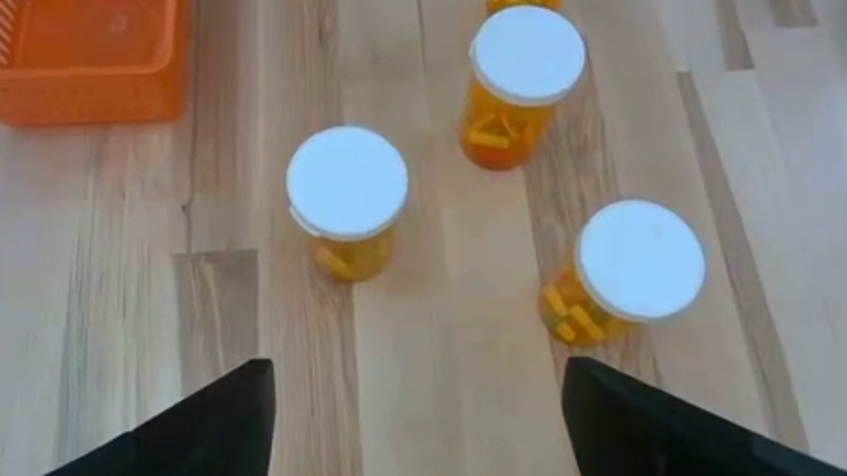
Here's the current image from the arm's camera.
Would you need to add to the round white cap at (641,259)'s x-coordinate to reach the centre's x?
No
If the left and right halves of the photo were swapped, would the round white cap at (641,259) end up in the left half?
Yes
